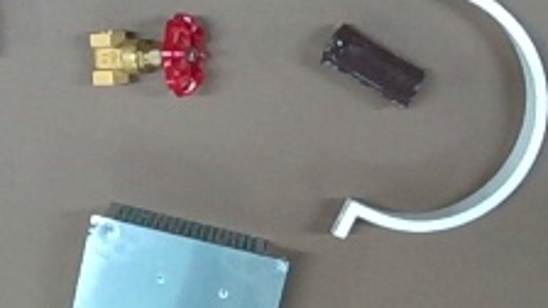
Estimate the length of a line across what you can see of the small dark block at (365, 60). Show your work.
True span ≈ 6.2 cm
Edges: (332, 41), (416, 90)
Span in the image = √((416 − 332)² + (90 − 41)²) = 97 px
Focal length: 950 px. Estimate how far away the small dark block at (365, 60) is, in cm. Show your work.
Distance = focal length × true span ÷ span in the image = 950 × 6.2 ÷ 97 = 60.7 cm
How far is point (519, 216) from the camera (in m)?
0.631
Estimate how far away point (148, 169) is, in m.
0.640
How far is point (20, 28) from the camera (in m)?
0.629
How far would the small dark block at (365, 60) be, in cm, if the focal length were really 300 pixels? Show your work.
Distance = focal length × true span ÷ span in the image = 300 × 6.2 ÷ 97 = 19.2 cm
